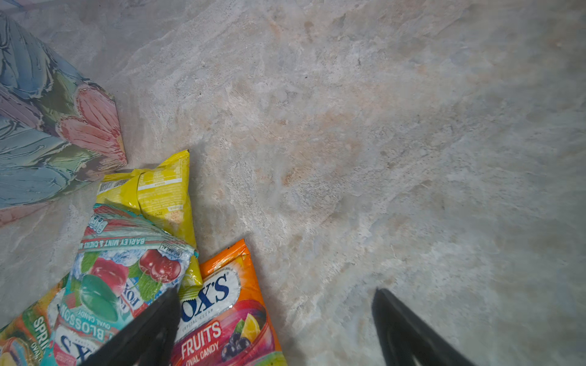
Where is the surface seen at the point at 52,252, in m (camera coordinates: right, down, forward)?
(-0.293, 0.084, 0.268)

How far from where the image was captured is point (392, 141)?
0.21 meters

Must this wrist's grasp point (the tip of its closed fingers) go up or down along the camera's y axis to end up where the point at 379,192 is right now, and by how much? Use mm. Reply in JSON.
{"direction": "up", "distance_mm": 42}

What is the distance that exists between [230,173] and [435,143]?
213 millimetres

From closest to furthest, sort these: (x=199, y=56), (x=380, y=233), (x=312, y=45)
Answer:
(x=380, y=233), (x=312, y=45), (x=199, y=56)

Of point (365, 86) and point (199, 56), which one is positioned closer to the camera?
point (365, 86)

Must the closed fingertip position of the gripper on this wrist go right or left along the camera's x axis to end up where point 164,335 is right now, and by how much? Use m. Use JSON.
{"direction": "left", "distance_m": 0.042}

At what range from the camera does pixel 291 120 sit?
23.4cm

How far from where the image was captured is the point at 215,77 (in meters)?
0.27

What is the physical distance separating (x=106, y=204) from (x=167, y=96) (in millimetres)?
147

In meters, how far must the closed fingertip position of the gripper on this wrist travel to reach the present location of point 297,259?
0.11

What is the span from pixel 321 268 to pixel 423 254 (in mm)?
92

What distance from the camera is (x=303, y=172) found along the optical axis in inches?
8.65

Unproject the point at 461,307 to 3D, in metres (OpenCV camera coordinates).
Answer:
(0.154, 0.097, 0.171)

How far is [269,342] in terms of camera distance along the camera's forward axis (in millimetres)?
171

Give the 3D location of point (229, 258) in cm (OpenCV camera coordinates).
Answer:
(-4.8, 7.1, 20.7)

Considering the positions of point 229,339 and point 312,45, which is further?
point 312,45

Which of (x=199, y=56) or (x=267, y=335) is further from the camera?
(x=199, y=56)

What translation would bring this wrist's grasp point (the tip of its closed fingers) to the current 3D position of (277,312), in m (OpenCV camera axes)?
(0.001, 0.066, 0.104)

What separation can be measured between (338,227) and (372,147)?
84mm

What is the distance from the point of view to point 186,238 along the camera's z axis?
0.672 feet

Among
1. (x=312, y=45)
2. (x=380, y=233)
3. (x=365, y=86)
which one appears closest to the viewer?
(x=380, y=233)

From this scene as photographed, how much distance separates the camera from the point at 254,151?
0.775 feet

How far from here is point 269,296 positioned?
0.20 metres

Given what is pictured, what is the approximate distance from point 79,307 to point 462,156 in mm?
378

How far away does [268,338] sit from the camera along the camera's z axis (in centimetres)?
17.3

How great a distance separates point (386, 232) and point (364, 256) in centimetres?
3.0
